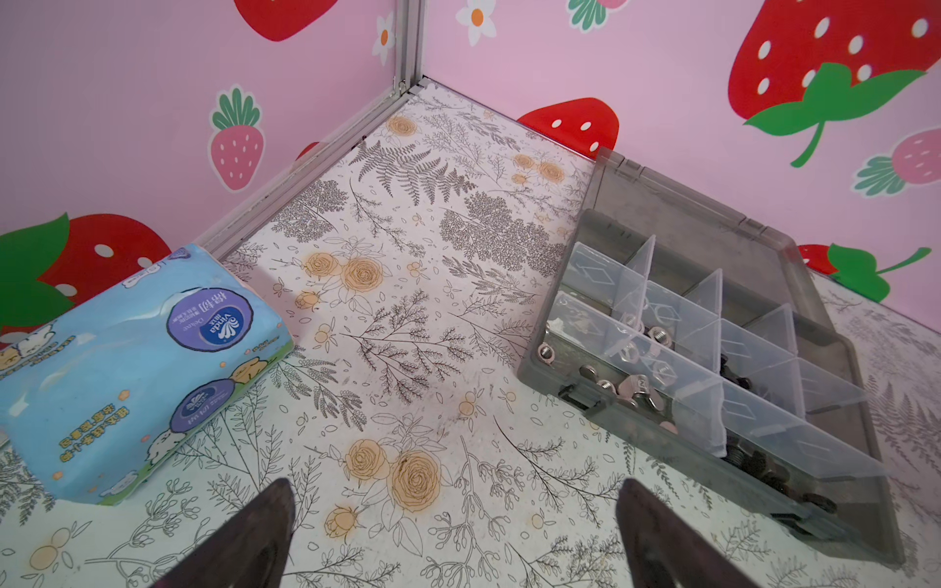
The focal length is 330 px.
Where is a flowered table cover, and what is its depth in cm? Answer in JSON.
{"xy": [456, 480], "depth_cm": 25.4}
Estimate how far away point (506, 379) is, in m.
0.300
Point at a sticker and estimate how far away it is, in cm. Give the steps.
Position in the image: (210, 319)
Edge pixels: (204, 351), (215, 288)
Size in the image = √((215 − 204)² + (351 − 288)²) = 64 px
Real size ≈ 4.2 cm
Distance from the camera = focal length × real size / size in the image = 330 × 4.2 / 64 = 21.7 cm
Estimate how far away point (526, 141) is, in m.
0.490
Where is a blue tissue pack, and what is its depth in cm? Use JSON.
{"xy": [115, 380], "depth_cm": 18.5}
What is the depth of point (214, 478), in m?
0.227
